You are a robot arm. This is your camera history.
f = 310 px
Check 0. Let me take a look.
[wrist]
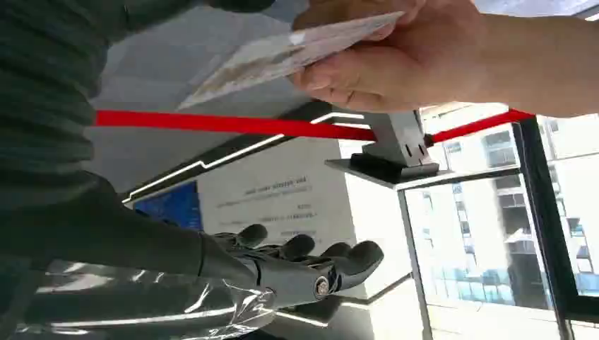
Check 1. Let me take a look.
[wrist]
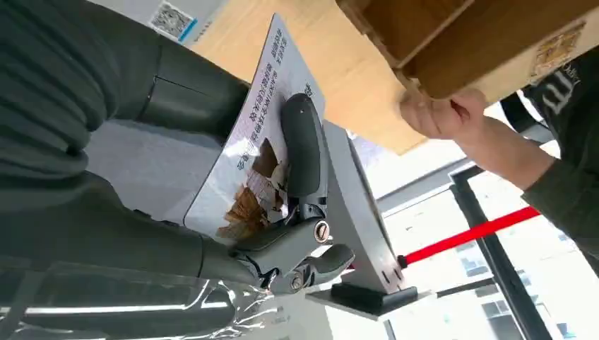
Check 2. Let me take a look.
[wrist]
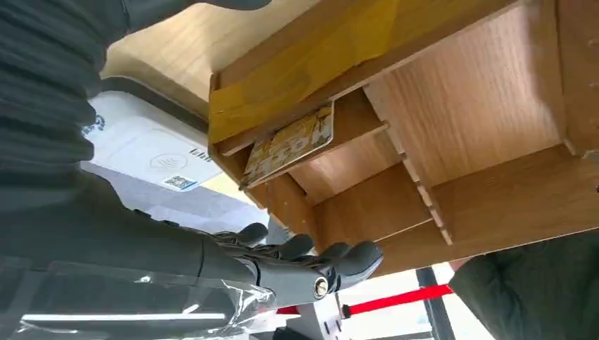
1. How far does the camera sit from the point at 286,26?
0.6 ft
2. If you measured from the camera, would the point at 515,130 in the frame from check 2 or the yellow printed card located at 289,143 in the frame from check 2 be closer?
The yellow printed card located at 289,143 in the frame from check 2
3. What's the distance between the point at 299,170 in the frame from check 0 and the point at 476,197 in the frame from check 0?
6.0 ft
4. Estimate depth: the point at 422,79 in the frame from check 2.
0.6 ft
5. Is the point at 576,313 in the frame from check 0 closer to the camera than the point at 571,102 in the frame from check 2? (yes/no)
No
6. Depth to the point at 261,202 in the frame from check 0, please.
10.1 ft
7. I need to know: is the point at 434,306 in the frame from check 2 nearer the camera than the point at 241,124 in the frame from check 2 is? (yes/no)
No
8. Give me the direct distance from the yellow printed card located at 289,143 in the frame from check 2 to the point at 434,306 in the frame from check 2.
10.9 ft
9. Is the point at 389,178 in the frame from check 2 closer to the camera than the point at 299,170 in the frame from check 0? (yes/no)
Yes
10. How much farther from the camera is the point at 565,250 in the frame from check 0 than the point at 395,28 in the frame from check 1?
7.6 ft
